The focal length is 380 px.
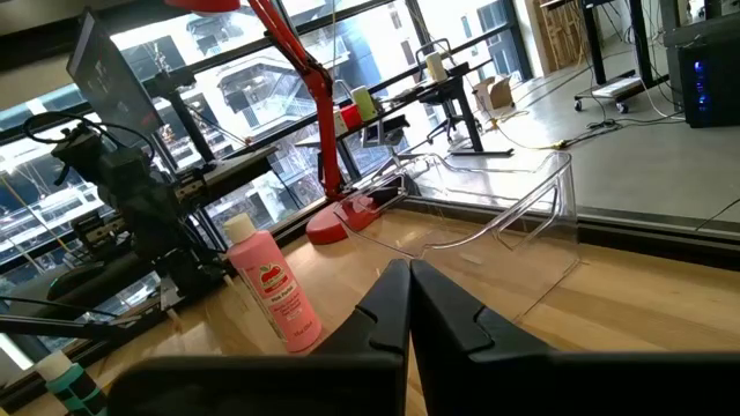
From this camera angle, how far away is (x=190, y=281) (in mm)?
683

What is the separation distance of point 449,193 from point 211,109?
10.849 feet

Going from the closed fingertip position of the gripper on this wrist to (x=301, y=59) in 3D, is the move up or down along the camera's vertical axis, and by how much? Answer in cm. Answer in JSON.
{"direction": "up", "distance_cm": 23.5}

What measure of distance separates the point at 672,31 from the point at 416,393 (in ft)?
9.747

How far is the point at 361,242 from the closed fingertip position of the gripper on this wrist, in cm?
51.9

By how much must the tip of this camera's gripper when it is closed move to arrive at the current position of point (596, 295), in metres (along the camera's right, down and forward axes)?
(0.177, 0.056, 0.209)

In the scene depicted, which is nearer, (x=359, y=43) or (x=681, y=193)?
(x=681, y=193)

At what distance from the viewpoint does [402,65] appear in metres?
4.132

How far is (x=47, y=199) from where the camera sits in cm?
285.2

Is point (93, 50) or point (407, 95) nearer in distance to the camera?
point (93, 50)

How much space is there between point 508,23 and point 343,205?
16.232ft

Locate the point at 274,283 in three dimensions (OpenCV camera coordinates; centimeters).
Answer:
(-10.8, 7.9, 39.3)

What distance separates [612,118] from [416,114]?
6.058ft

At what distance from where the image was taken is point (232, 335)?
514 millimetres

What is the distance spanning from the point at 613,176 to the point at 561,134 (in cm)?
97.3

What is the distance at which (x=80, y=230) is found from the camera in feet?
1.609

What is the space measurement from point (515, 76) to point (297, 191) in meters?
3.233

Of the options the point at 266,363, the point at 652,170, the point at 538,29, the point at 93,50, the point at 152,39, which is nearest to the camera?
the point at 266,363

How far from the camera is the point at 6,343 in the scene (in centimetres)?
258.3

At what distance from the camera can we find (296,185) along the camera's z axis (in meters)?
3.643

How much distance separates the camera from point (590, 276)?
34.1 cm

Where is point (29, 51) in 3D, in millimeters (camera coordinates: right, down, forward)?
(-2734, -1236, 2924)

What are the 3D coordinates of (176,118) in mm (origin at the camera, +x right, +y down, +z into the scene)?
(-915, -411, 1696)

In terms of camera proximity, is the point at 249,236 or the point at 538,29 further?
the point at 538,29

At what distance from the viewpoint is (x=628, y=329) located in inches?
10.91

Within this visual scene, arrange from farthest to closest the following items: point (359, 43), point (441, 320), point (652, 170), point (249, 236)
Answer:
1. point (359, 43)
2. point (652, 170)
3. point (249, 236)
4. point (441, 320)

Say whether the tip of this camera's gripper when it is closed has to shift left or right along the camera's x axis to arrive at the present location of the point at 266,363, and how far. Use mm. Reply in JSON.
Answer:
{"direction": "left", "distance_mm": 21}
